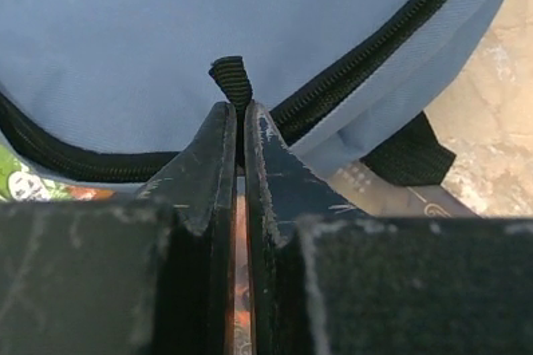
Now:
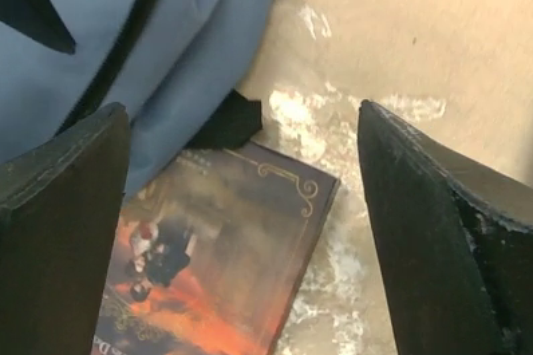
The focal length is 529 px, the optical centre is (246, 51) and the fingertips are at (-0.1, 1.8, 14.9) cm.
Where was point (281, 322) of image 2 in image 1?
out of view
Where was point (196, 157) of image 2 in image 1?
[355, 171]
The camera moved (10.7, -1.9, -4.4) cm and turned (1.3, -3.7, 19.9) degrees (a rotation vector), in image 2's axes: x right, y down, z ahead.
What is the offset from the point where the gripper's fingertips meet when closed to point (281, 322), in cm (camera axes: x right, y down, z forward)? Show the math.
Match in image 1: out of view, so can't triangulate
Depth by eye: about 24.6 cm
Right of the camera = (x - centre x) * depth / focal length = (281 - 246) * 24.6 / 529 = 1.6 cm
Down from the camera = (y - centre y) * depth / focal length = (322 - 51) * 24.6 / 529 = 12.6 cm
Offset = (right, down, depth) - fingertips = (1.6, 12.6, 24.6) - (-0.1, 1.8, 14.9) = (1.7, 10.8, 9.7) cm
Would the fingertips close on that exact spot? no
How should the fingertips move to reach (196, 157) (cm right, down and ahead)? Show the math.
Match in image 1: (355, 171)
Lens distortion: small
Without the rotation = (355, 171) rotated by (-1.3, 3.7, -19.9) degrees = (429, 134)
Parallax in x = 429 - 196 = 233 px
Pixels from centre = 429 - 246 = 183 px
Depth = (focal length * move right - pixels from centre * move ahead) / parallax = (529 * 10.7 - 183 * (-4.4)) / 233 = (5660.3 - (-805.2)) / 233 = 6465.5 / 233 = 27.7 cm
Right of the camera = (x - centre x) * depth / focal length = (196 - 246) * 27.7 / 529 = -2.6 cm
Down from the camera = (y - centre y) * depth / focal length = (157 - 51) * 27.7 / 529 = 5.6 cm
Offset = (right, down, depth) - fingertips = (-2.6, 5.6, 27.7) - (-0.1, 1.8, 14.9) = (-2.5, 3.8, 12.8) cm
Would the fingertips close on that exact spot? no
